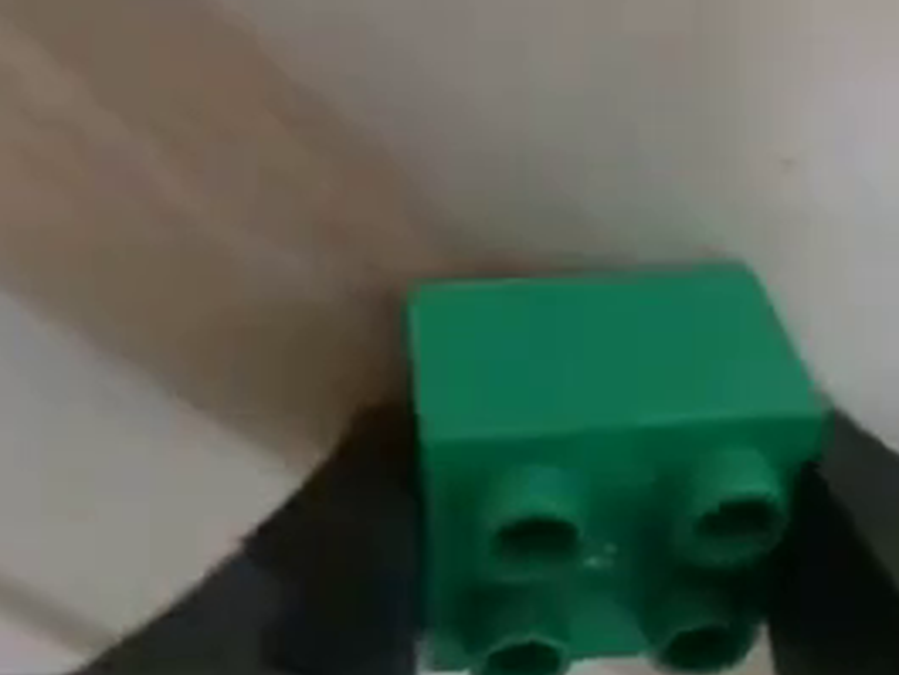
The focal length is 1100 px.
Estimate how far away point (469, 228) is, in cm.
9.3
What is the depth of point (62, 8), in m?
0.081
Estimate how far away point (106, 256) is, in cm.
9.4
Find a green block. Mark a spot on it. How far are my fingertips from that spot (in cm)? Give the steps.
Where the fingertips would meet: pixel (538, 461), depth ~ 10.9 cm
Green block: pixel (619, 405), depth ~ 8.3 cm
Ahead = object depth - fingertip depth = 8.3 - 10.9 = -2.6 cm
Right of the fingertips ~ 0.4 cm
Down from the fingertips ~ -0.9 cm
Straight-line distance = sqrt(ahead**2 + right**2 + down**2) = sqrt((-2.6)**2 + 0.4**2 + (-0.9)**2) = 2.8 cm
